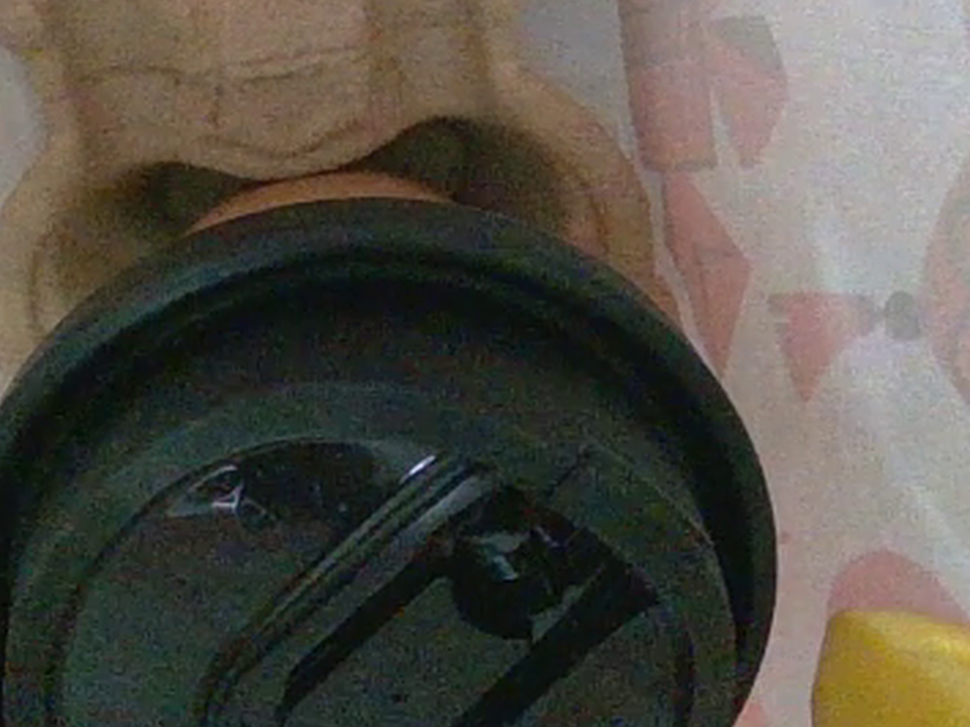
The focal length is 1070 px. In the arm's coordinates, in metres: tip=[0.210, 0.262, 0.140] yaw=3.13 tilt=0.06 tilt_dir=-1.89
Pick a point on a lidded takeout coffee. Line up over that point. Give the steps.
Lidded takeout coffee: pixel (356, 558)
Going straight down, the gripper lands at: (374, 624)
Error right in the image ~ -0.001 m
Error up in the image ~ 0.008 m
Image right, in the arm's axes = (cos(yaw), sin(yaw)) = (cos(3.13), sin(3.13)) = (-1.000, 0.012)
Image up, in the arm's axes = (-sin(yaw), cos(yaw)) = (-0.012, -1.000)
Move = error right * image right + error up * image up = -0.001 * (-1.000, 0.012) + 0.008 * (-0.012, -1.000) = (0.001, -0.008) m
Goal = tip + move = (0.210, 0.262) + (0.001, -0.008) = (0.211, 0.254) m
Length of the move = sqrt(0.001**2 + (-0.008)**2) = 0.008 m
Lined up before moving (within 0.02 m)? 0.008 < 0.02, so yes
